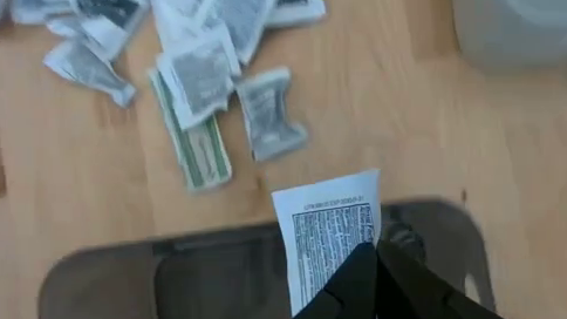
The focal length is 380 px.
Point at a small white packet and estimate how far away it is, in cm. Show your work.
Pixel: (197, 67)
Edge pixels: (190, 41), (216, 110)
Size in the image = √((216 − 190)² + (110 − 41)²) = 74 px
Real size ≈ 4.8 cm
Depth = focal length × real size ÷ size in the image = 380 × 4.8 ÷ 74 = 24.6 cm
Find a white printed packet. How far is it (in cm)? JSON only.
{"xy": [108, 1], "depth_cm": 24.2}
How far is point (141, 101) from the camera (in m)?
0.248
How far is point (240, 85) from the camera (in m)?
0.245
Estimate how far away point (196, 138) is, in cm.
24.4
